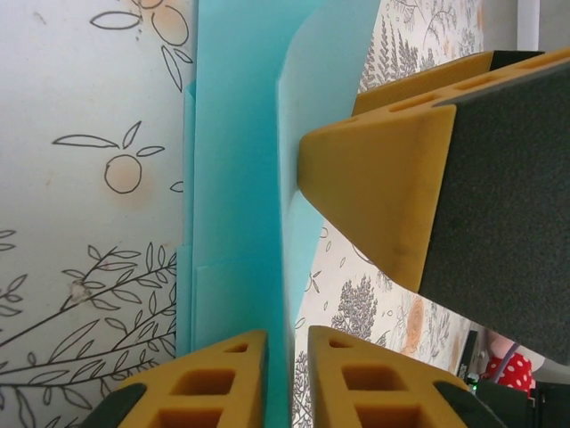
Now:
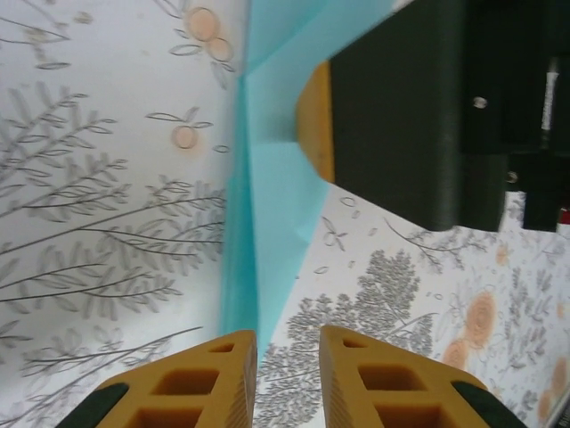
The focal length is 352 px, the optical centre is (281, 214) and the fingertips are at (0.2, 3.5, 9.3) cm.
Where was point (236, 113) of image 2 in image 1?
[188, 134]
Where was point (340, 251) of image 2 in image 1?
[316, 294]
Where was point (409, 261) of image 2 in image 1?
[369, 285]
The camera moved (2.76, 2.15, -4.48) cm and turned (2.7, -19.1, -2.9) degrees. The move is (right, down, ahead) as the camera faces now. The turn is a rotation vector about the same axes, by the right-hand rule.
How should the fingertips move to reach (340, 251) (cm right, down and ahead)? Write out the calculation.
Match in image 1: (316, 294)
Lens distortion: small
Without the rotation = (316, 294) rotated by (-2.7, 19.1, 2.9) degrees = (440, 325)
Parallax in x = 440 - 340 = 100 px
Pixels from centre = 440 - 281 = 159 px
Depth = (focal length × move right - pixels from centre × move ahead) / parallax = (352 × 2.76 - 159 × (-4.48)) / 100 = (971.52 - (-712.32)) / 100 = 1683.84 / 100 = 16.8 cm
Right of the camera = (x - centre x) × depth / focal length = (340 - 281) × 16.8 / 352 = 2.8 cm
Down from the camera = (y - centre y) × depth / focal length = (251 - 214) × 16.8 / 352 = 1.8 cm
Offset = (right, down, depth) - fingertips = (2.8, 1.8, 16.8) - (0.2, 3.5, 9.3) = (2.6, -1.7, 7.5) cm
Between the fingers? no
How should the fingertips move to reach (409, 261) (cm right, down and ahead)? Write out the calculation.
Match in image 1: (369, 285)
Lens distortion: small
Without the rotation = (369, 285) rotated by (-2.7, 19.1, 2.9) degrees = (508, 324)
Parallax in x = 508 - 409 = 99 px
Pixels from centre = 508 - 281 = 227 px
Depth = (focal length × move right - pixels from centre × move ahead) / parallax = (352 × 2.76 - 227 × (-4.48)) / 99 = (971.52 - (-1016.96)) / 99 = 1988.48 / 99 = 20.1 cm
Right of the camera = (x - centre x) × depth / focal length = (409 - 281) × 20.1 / 352 = 7.3 cm
Down from the camera = (y - centre y) × depth / focal length = (261 - 214) × 20.1 / 352 = 2.7 cm
Offset = (right, down, depth) - fingertips = (7.3, 2.7, 20.1) - (0.2, 3.5, 9.3) = (7.1, -0.8, 10.8) cm
Between the fingers? no
